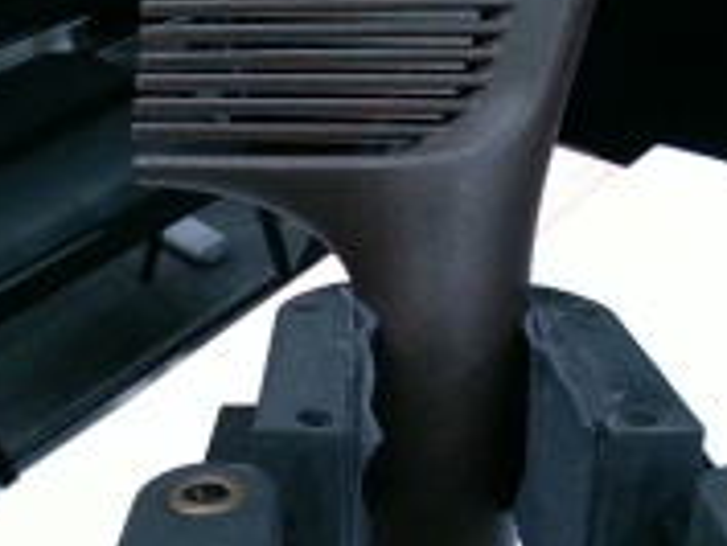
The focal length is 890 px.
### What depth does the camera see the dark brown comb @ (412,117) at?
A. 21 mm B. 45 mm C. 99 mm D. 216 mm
C

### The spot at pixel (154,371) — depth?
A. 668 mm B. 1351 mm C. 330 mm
B

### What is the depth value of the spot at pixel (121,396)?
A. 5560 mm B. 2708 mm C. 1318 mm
C

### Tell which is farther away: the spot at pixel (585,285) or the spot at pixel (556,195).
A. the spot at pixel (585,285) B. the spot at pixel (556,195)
B

